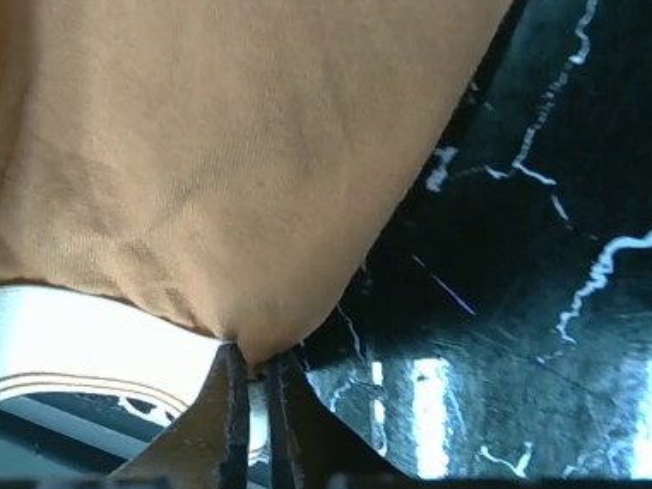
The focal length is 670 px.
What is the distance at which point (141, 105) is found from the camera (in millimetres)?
112

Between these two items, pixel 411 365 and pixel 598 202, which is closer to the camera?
pixel 598 202

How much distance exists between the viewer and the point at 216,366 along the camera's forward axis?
12.6 cm

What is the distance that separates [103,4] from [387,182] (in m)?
0.05

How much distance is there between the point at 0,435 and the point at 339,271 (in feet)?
0.64

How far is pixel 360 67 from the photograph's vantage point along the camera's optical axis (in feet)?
0.31

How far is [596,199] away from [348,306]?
0.05 metres

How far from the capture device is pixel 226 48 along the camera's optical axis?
100 millimetres

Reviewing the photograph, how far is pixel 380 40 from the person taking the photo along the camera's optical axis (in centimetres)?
9.2

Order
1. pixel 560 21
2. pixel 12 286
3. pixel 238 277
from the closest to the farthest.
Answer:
pixel 560 21 → pixel 238 277 → pixel 12 286

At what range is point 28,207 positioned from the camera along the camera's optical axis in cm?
13.2

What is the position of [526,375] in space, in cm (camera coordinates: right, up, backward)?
(3.6, -2.3, -12.2)

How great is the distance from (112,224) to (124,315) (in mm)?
24

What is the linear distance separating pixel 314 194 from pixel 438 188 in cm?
2.0

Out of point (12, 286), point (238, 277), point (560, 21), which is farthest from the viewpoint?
point (12, 286)

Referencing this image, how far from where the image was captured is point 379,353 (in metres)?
0.14

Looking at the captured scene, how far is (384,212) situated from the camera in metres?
0.11

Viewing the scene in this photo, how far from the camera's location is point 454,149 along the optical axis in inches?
4.14

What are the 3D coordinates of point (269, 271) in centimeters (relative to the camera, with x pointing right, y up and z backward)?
(-1.0, -0.5, -11.9)

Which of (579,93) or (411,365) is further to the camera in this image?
(411,365)

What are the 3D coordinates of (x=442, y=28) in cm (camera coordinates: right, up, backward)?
(1.5, 2.8, -9.0)

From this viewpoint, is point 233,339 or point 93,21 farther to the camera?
point 233,339

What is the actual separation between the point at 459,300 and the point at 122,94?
0.07 metres
